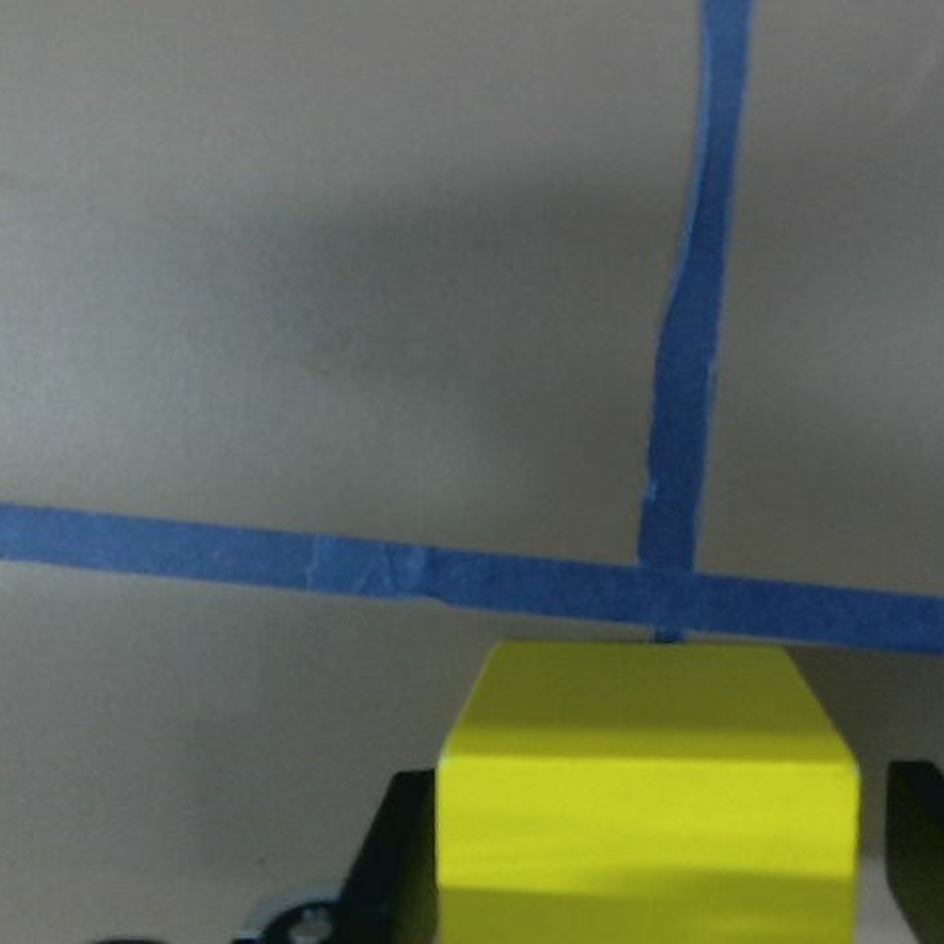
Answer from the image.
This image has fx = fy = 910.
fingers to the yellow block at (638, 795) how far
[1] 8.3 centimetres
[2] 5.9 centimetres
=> 2
